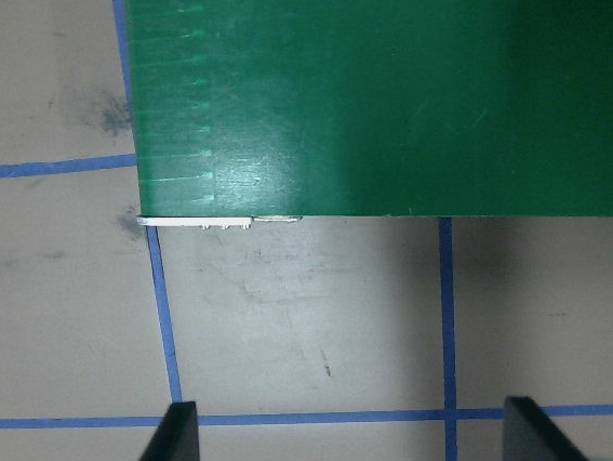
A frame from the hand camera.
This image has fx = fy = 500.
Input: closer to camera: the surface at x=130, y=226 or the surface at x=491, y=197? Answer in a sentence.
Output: Looking at the surface at x=130, y=226 and the surface at x=491, y=197, the camera sits closer to the surface at x=491, y=197.
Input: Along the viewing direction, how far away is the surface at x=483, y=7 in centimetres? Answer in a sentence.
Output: In camera coordinates, the surface at x=483, y=7 has a depth of 30.7 cm.
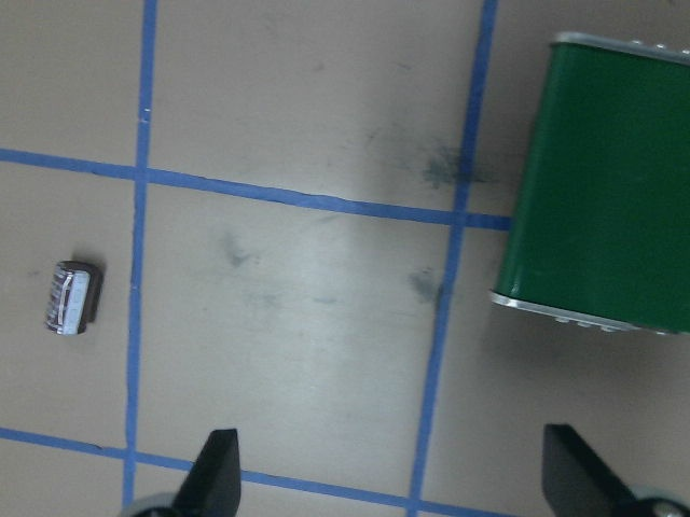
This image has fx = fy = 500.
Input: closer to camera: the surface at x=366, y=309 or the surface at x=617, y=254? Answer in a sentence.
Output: Looking at the surface at x=366, y=309 and the surface at x=617, y=254, the camera sits closer to the surface at x=617, y=254.
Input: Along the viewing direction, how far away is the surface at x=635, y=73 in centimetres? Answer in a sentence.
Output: In camera coordinates, the surface at x=635, y=73 has a depth of 28.1 cm.
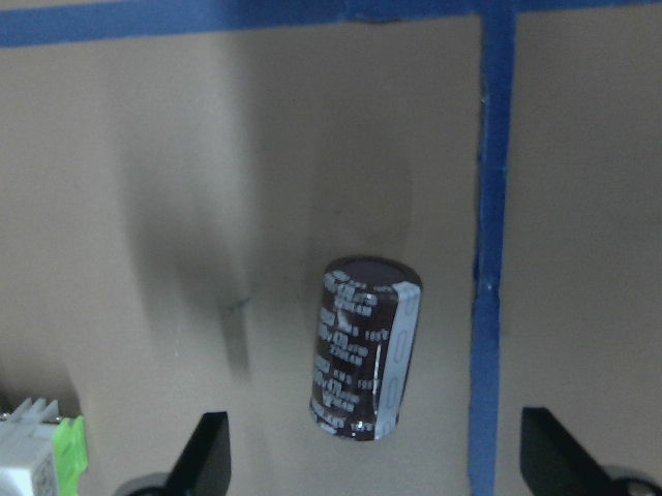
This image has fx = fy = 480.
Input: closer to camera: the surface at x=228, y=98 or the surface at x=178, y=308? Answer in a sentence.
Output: Looking at the surface at x=228, y=98 and the surface at x=178, y=308, the camera sits closer to the surface at x=228, y=98.
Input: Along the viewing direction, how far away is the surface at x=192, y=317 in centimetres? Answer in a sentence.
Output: In camera coordinates, the surface at x=192, y=317 has a depth of 16.8 cm.
